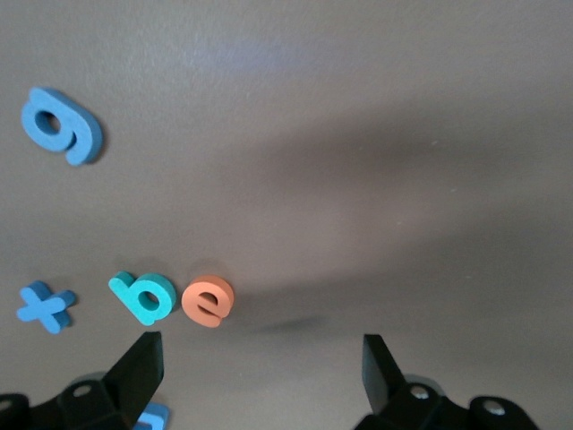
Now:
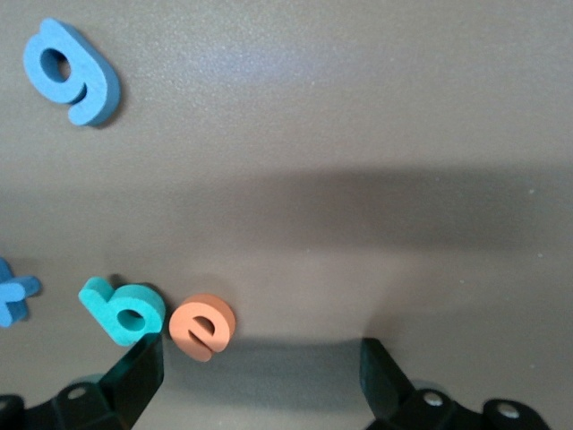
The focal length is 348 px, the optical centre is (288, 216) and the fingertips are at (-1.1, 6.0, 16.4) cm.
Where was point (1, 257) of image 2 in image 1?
[39, 280]
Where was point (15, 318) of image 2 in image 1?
[62, 325]
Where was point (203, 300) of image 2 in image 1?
[204, 280]
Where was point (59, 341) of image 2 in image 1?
[100, 336]
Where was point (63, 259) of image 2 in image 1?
[88, 271]
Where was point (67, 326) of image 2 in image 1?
[103, 322]
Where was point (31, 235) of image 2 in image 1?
[59, 258]
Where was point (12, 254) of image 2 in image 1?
[48, 276]
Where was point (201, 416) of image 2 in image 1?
[223, 365]
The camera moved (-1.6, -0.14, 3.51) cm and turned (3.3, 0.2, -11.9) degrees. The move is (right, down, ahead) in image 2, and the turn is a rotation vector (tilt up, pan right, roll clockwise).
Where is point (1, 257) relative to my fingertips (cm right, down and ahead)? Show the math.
In image 1: (39, 280)
Lens distortion: small
Corrected for the turn = (39, 280) rotated by (-3.3, -0.2, 11.9) degrees = (25, 247)
Disparity in x = 25 - 1 = 24 px
Pixels from centre = 25 - 288 = -263 px
Depth = (focal length × move right - pixels from centre × move ahead) / disparity = (348 × (-1.6) - (-263) × 3.51) / 24 = (-556.8 - (-923.13)) / 24 = 366.33 / 24 = 15.3 cm
Right of the camera ≈ -12.8 cm
Down from the camera ≈ 1.8 cm
From the fingertips = (right, down, depth) - fingertips = (-12.8, 1.8, 15.3) - (-1.1, 6.0, 16.4) = (-11.7, -4.2, -1.1) cm
Between the fingers? no
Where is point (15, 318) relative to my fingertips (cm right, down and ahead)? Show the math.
In image 1: (62, 325)
Lens distortion: small
Corrected for the turn = (62, 325) rotated by (-3.3, -0.2, 11.9) degrees = (37, 297)
Disparity in x = 37 - 15 = 22 px
Pixels from centre = 37 - 288 = -251 px
Depth = (focal length × move right - pixels from centre × move ahead) / disparity = (348 × (-1.6) - (-251) × 3.51) / 22 = (-556.8 - (-881.01)) / 22 = 324.21 / 22 = 14.7 cm
Right of the camera ≈ -11.7 cm
Down from the camera ≈ 4.4 cm
From the fingertips = (right, down, depth) - fingertips = (-11.7, 4.4, 14.7) - (-1.1, 6.0, 16.4) = (-10.6, -1.6, -1.7) cm
Between the fingers? no
